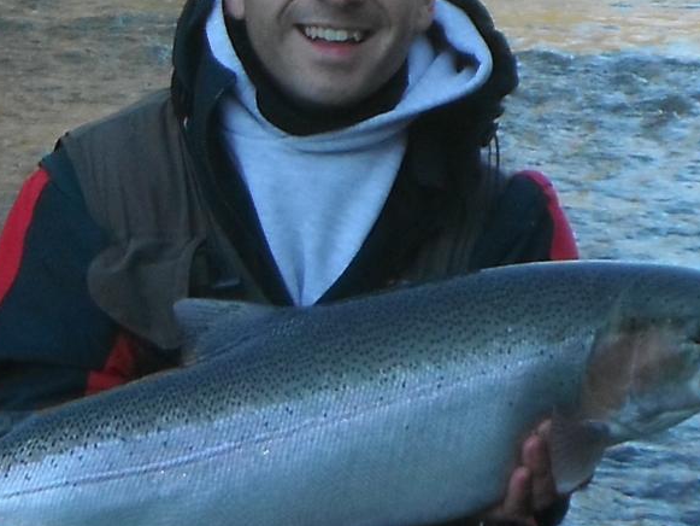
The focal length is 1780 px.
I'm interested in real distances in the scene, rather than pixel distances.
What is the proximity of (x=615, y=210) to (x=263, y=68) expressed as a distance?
416cm

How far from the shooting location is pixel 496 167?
312 cm

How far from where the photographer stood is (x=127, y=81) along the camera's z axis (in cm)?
926

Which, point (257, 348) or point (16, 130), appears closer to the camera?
point (257, 348)

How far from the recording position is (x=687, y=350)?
264 cm

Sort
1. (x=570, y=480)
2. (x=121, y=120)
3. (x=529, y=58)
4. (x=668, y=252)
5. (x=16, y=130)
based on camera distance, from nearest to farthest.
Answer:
(x=570, y=480), (x=121, y=120), (x=668, y=252), (x=16, y=130), (x=529, y=58)

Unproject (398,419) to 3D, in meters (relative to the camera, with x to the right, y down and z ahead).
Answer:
(0.07, 0.23, 2.58)

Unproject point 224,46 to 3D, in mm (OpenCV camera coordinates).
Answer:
(-215, -371, 3060)

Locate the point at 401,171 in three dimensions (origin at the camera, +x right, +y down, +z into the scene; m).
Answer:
(0.09, -0.16, 3.06)

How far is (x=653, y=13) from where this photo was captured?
1117 centimetres

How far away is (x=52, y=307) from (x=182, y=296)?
0.71ft

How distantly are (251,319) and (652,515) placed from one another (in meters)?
2.09

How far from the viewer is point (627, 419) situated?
264 cm

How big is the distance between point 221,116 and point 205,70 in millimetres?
85

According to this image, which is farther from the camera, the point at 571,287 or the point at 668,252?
the point at 668,252

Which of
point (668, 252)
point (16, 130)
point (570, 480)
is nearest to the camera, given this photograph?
point (570, 480)

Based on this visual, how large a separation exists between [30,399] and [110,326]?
7.2 inches

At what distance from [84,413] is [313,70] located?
0.73 metres

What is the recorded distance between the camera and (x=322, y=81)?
2.99 metres

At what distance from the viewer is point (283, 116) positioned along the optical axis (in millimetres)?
3030

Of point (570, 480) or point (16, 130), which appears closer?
point (570, 480)

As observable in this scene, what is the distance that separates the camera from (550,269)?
2.67 m

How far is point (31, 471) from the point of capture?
262 centimetres
